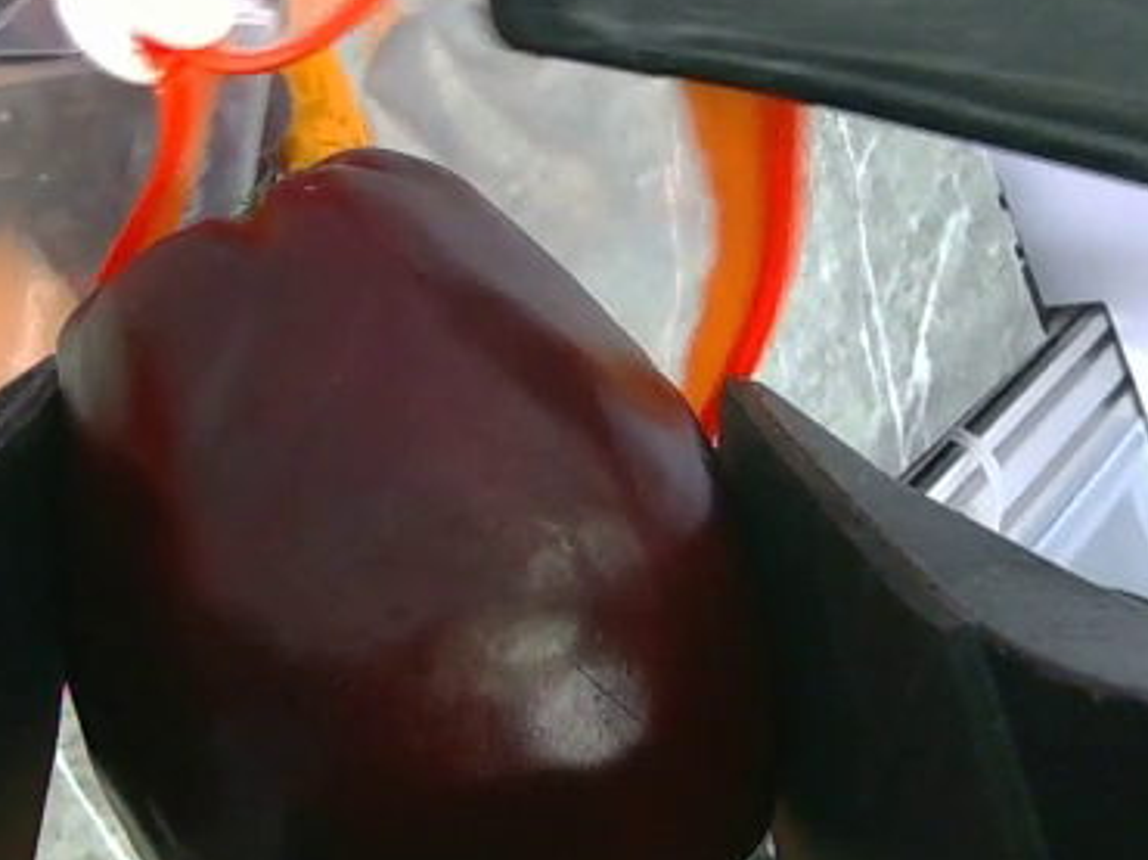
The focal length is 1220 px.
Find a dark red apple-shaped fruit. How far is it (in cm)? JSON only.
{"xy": [420, 669], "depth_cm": 9.4}
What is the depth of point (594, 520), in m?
0.101
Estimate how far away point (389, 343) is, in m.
0.110
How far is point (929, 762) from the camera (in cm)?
7.9
